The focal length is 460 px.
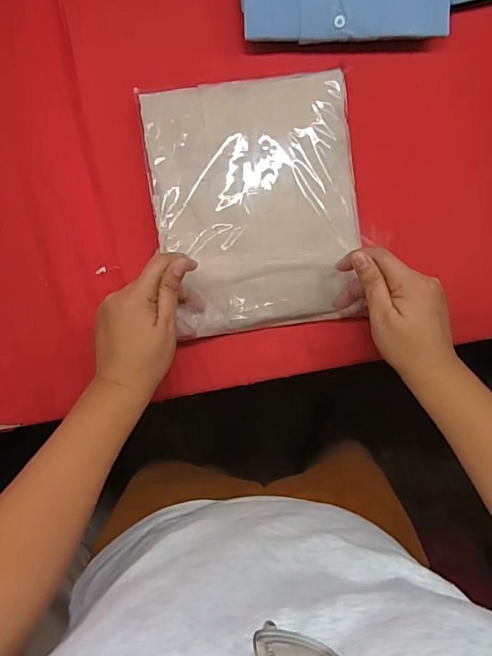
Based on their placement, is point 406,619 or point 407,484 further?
point 407,484

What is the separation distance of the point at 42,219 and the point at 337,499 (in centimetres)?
47.6

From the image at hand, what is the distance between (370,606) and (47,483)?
0.24 metres

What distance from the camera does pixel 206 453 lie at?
4.078 ft

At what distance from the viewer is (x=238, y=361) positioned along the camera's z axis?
50.8 cm

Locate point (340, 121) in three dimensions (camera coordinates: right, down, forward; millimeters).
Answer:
(96, -210, 470)

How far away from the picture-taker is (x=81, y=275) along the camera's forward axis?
491mm

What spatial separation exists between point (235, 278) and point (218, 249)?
0.114ft

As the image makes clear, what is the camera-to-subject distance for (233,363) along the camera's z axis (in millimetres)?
508

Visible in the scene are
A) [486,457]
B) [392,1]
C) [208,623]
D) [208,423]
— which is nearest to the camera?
[208,623]

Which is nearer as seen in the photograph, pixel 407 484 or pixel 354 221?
pixel 354 221

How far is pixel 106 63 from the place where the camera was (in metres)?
0.49

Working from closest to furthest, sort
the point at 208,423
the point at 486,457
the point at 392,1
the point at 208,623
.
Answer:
the point at 208,623 → the point at 486,457 → the point at 392,1 → the point at 208,423

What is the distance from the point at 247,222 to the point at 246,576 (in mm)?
319

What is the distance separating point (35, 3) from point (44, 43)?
1.53 inches

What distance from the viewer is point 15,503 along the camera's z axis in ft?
1.10

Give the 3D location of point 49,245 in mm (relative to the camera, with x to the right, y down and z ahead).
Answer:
(-206, -87, 484)

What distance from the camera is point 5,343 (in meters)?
0.49

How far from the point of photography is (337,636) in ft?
0.77

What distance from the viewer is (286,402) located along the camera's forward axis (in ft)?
4.29

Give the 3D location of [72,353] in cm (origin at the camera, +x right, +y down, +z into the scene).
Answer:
(-18.5, 2.8, 49.4)

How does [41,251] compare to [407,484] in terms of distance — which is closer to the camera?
[41,251]

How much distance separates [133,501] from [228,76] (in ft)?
1.79
